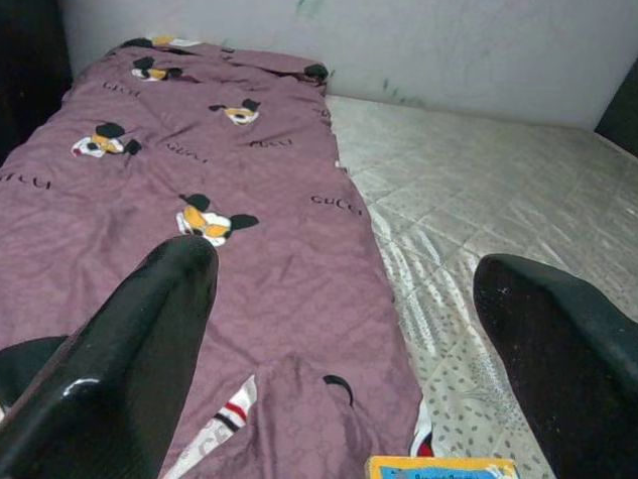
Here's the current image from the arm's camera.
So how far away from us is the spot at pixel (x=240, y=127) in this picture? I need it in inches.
37.0
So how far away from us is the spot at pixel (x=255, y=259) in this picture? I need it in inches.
23.7
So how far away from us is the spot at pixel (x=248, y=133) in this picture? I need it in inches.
36.4
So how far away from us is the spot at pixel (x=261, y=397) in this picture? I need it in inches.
14.8
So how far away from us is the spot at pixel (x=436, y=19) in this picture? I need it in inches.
50.5
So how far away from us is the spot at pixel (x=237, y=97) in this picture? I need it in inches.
41.9
